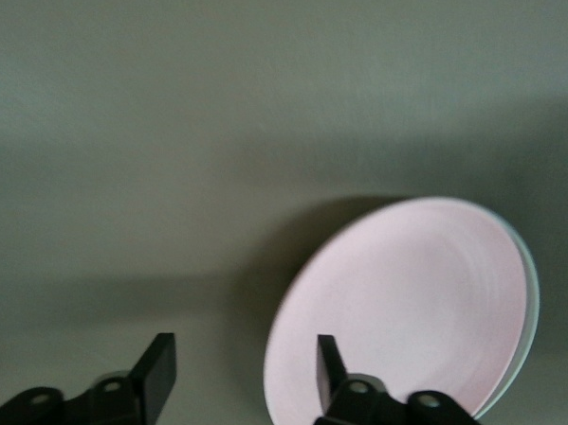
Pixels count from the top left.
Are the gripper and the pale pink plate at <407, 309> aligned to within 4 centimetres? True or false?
False.
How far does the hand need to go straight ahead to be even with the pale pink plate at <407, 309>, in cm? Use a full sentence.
Along the gripper's pointing direction, the pale pink plate at <407, 309> lies ahead of the fingertips by 8.6 centimetres.
